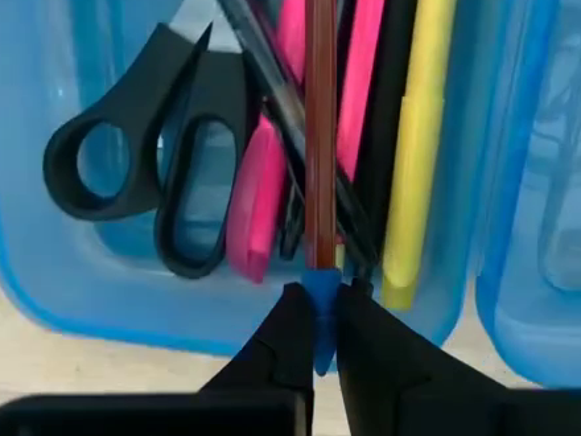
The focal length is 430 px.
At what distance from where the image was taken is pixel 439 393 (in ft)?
0.186

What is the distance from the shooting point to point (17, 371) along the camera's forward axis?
0.204 meters

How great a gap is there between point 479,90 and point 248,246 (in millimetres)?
83

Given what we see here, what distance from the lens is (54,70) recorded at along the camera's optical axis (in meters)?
0.144

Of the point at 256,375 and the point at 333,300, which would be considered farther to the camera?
the point at 333,300

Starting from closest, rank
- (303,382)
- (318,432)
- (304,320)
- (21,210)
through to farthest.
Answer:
(303,382) → (304,320) → (21,210) → (318,432)

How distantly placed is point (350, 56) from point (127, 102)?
6.9 cm

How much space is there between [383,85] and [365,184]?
29mm

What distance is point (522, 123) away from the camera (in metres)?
0.134

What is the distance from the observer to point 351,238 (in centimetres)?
12.7

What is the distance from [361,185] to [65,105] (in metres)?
0.106

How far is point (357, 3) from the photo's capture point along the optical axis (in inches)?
4.64

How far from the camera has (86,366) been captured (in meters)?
0.195

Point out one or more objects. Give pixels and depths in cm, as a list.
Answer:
- slim brown pen (321, 126): 10.1 cm
- yellow pencil (419, 152): 12.3 cm

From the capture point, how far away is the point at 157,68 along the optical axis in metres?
0.129

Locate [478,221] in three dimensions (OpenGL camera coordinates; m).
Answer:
(0.060, -0.001, -0.137)

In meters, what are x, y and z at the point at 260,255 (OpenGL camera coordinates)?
(-0.009, -0.012, -0.131)

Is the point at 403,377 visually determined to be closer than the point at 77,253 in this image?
Yes
